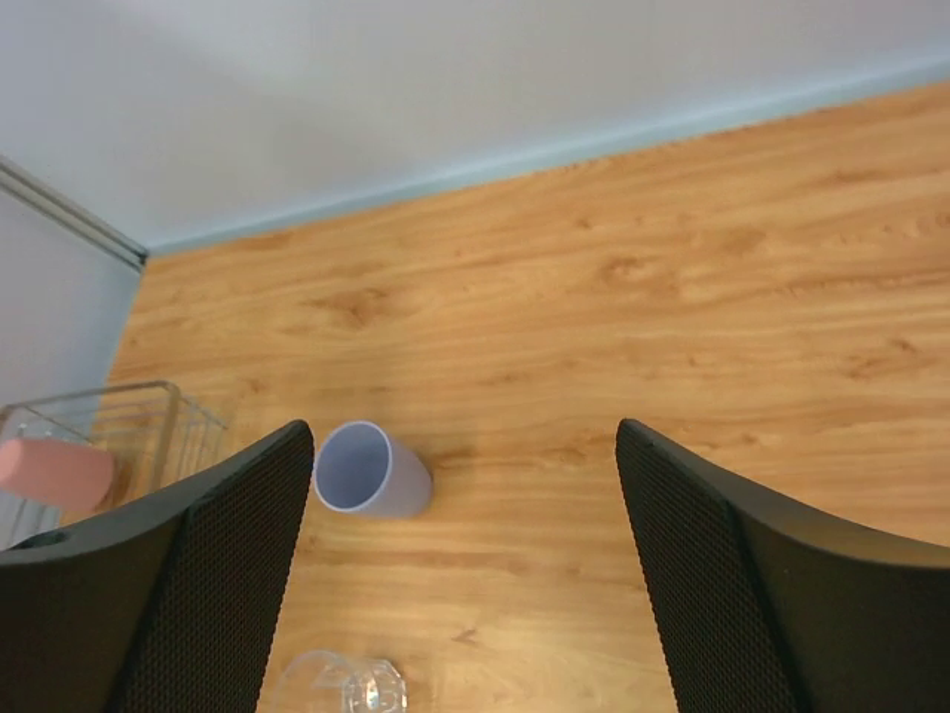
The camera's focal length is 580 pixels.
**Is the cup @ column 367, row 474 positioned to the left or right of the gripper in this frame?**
left

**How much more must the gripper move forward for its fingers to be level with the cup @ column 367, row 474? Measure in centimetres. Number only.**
18.4

